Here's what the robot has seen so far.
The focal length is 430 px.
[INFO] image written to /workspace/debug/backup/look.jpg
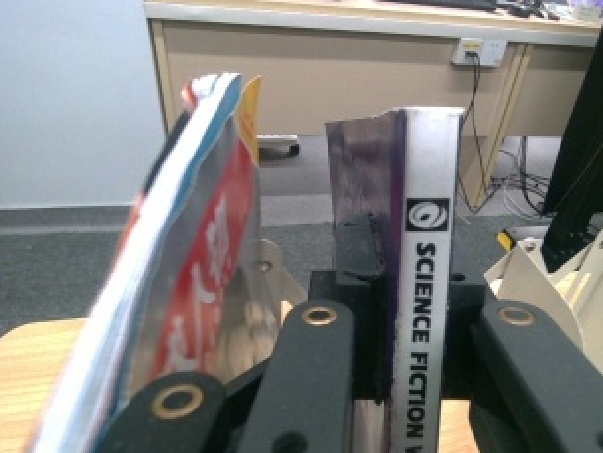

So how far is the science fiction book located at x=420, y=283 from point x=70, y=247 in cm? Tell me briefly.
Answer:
Around 164.7 centimeters.
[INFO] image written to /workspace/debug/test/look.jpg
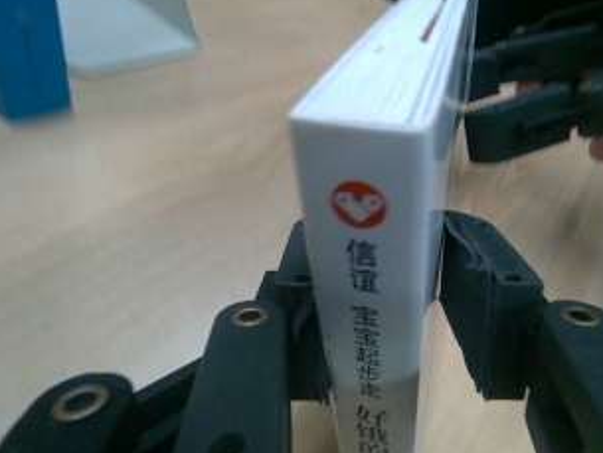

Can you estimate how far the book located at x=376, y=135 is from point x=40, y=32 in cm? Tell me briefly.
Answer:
I get 19.5 centimeters.
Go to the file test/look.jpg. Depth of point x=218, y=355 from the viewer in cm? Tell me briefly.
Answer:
Looks like 6.3 centimeters.
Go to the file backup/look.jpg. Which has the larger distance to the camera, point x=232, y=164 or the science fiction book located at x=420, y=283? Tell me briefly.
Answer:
Point x=232, y=164, it's more distant.
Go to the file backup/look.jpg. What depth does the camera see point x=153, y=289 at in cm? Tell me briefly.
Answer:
It's roughly 9.2 centimeters from the lens.
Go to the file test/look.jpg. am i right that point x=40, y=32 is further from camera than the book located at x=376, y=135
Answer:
yep
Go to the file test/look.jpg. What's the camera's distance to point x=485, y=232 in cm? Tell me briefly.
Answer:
Point x=485, y=232 sits about 9.0 centimeters away.
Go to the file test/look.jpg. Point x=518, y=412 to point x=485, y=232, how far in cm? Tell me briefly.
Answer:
Roughly 11.9 centimeters in a straight line.
